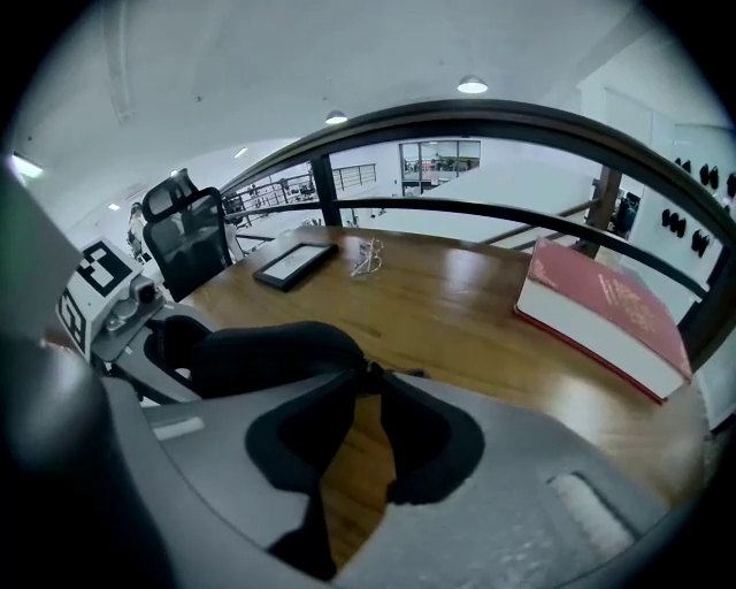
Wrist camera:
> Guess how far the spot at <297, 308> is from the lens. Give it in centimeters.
Roughly 23.7 centimeters from the viewpoint.
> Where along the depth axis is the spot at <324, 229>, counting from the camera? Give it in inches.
19.9 inches or so.
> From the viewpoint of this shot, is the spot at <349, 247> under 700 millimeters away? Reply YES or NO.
YES.
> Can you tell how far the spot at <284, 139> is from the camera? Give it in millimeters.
Maybe 3370 millimeters.
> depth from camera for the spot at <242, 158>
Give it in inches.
The spot at <242, 158> sits about 123.5 inches away.
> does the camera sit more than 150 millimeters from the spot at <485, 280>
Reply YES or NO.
YES.
